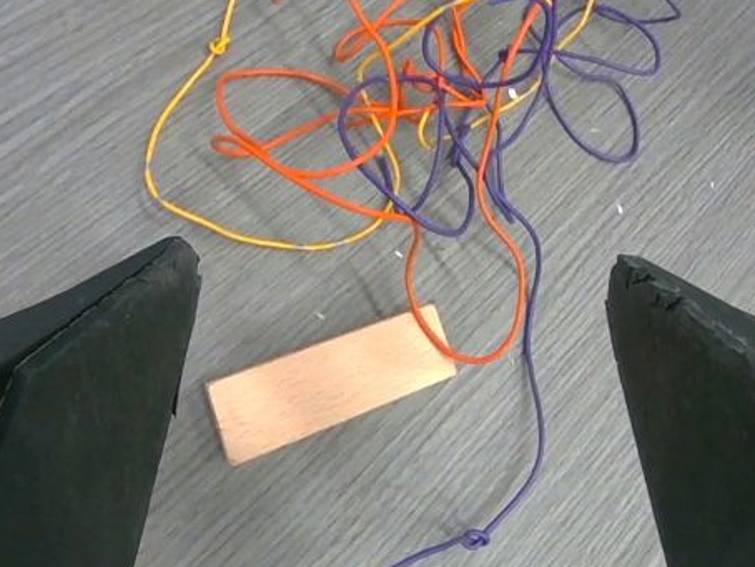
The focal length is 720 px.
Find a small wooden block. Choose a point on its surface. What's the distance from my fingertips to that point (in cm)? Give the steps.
Where the fingertips would meet: pixel (400, 270), depth ≈ 14.9 cm
Small wooden block: pixel (305, 391), depth ≈ 21.5 cm
Ahead = object depth − fingertip depth = 21.5 − 14.9 = 6.6 cm
Right of the fingertips ≈ -3.0 cm
Down from the fingertips ≈ 4.4 cm
Straight-line distance = √(ahead² + right² + down²) = √(6.6² + (-3.0)² + 4.4²) = 8.5 cm
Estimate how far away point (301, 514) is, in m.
0.22
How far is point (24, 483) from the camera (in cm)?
8.3
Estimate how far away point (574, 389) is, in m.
0.26
